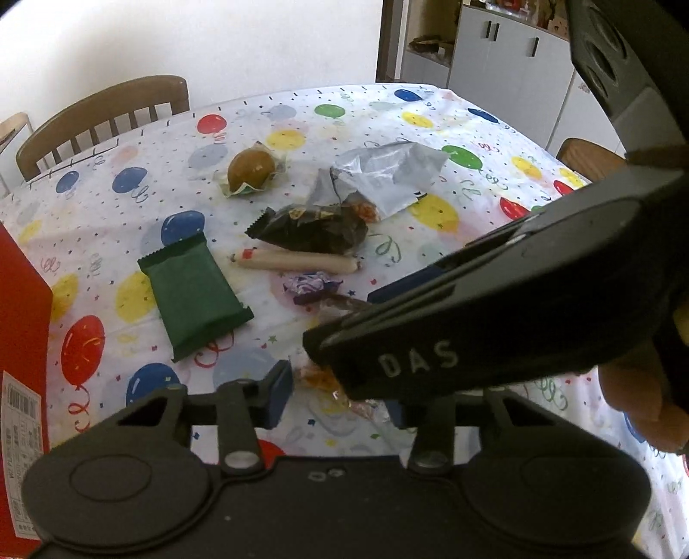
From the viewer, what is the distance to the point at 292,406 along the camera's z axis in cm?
15.6

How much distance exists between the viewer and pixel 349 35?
2.878 ft

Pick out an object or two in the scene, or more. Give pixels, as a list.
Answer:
- orange clear-wrapped sweet [321,379]

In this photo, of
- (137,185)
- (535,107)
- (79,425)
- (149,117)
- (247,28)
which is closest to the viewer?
(79,425)

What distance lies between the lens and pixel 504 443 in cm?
6.0

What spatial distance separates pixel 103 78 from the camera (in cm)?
61.1

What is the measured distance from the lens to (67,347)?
0.530 ft

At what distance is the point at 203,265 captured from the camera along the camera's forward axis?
0.200 m

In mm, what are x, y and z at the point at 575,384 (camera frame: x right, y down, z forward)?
(157, 61, 164)

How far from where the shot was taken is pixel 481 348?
53mm

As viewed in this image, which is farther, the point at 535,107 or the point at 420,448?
the point at 535,107

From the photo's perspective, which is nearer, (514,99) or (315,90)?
(315,90)

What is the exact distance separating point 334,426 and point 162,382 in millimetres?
98

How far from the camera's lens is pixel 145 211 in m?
0.243

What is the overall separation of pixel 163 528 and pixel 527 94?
2271 mm

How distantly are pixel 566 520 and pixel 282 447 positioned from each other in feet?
0.435

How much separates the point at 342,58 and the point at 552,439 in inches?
49.48

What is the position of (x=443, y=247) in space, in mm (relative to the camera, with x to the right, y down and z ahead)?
(77, -34, 228)
